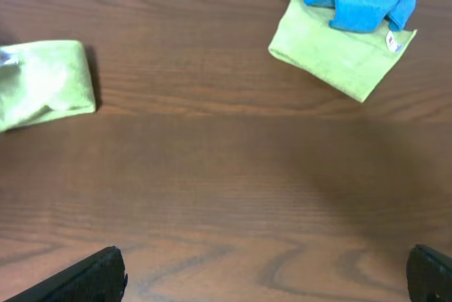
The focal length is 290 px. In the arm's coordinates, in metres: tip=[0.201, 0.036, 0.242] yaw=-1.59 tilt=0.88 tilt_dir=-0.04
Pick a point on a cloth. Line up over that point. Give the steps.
Cloth: pixel (36, 91)
Going straight down, the gripper lands at: (255, 291)
Error right in the image ≈ -0.299 m
Error up in the image ≈ 0.239 m
Image right, in the arm's axes = (cos(yaw), sin(yaw)) = (cos(-1.59), sin(-1.59)) = (-0.019, -1.000)
Image up, in the arm's axes = (-sin(yaw), cos(yaw)) = (1.000, -0.019)
Move = error right × image right + error up × image up = -0.299 × (-0.019, -1.000) + 0.239 × (1.000, -0.019) = (0.245, 0.294) m
Target = tip + move = (0.201, 0.036) + (0.245, 0.294) = (0.446, 0.330) m
Distance to move = √(0.245² + 0.294²) = 0.383 m
Lined up before the move (within 0.02 m)? 0.383 ≥ 0.02, so no
